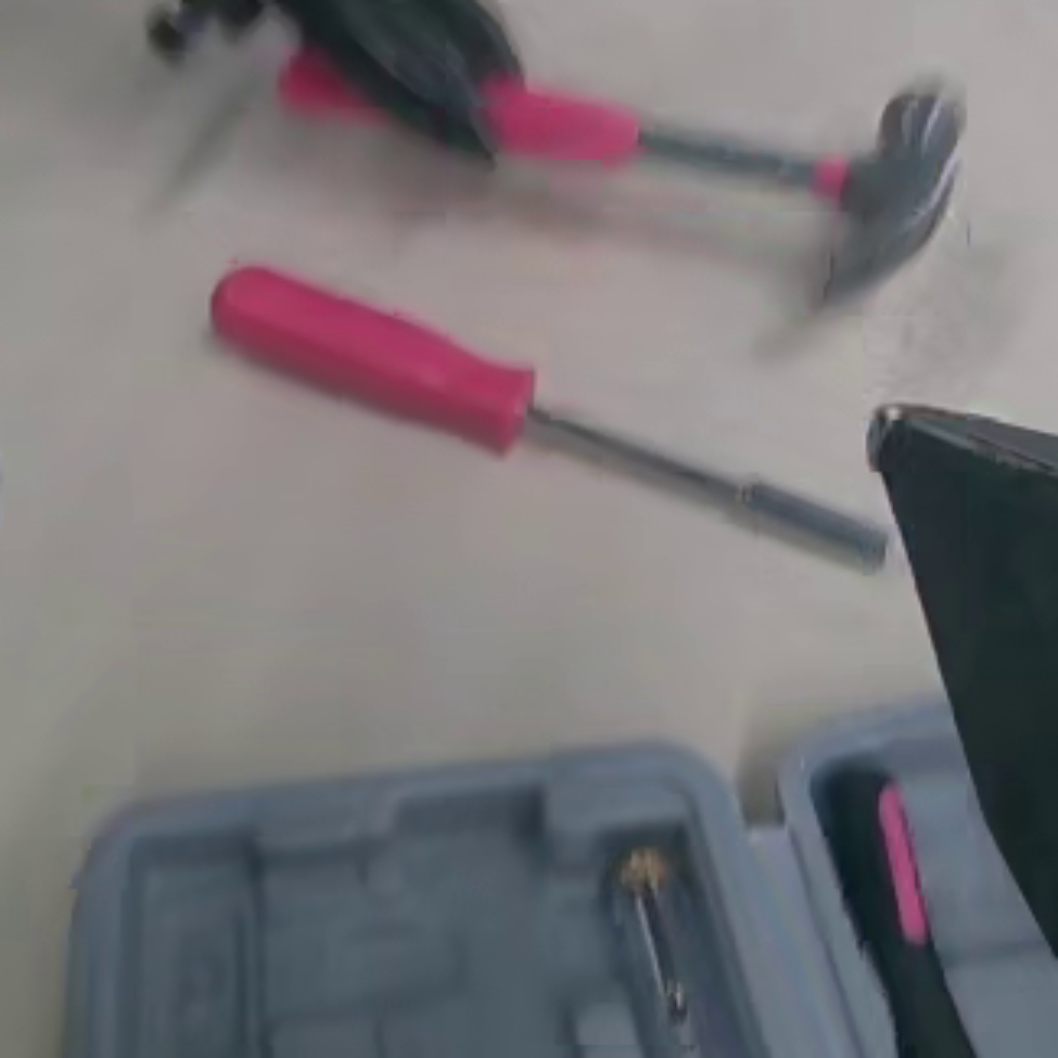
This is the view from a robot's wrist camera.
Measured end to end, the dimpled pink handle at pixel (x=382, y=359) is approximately 0.08 metres.
